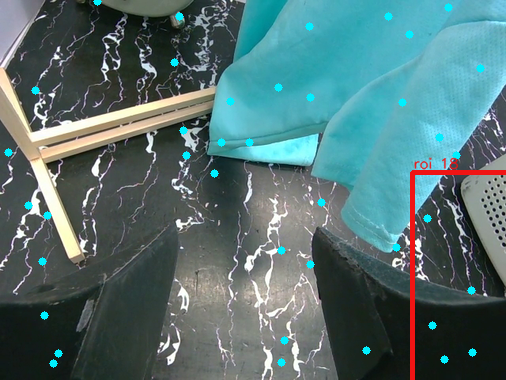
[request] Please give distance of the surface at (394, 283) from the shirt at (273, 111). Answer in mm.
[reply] ~294 millimetres
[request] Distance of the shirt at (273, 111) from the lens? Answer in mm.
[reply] ~349 millimetres
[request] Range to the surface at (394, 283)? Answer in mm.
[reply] ~78 millimetres
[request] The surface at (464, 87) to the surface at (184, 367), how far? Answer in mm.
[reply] ~333 millimetres
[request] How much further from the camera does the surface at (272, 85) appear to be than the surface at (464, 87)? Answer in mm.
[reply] ~186 millimetres
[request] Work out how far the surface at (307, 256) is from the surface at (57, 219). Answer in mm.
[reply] ~298 millimetres
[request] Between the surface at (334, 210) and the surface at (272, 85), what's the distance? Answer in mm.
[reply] ~207 millimetres
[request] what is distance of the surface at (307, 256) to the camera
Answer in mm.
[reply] ~406 millimetres
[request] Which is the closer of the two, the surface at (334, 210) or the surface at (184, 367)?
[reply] the surface at (184, 367)
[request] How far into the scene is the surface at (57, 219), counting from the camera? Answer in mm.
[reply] ~326 millimetres
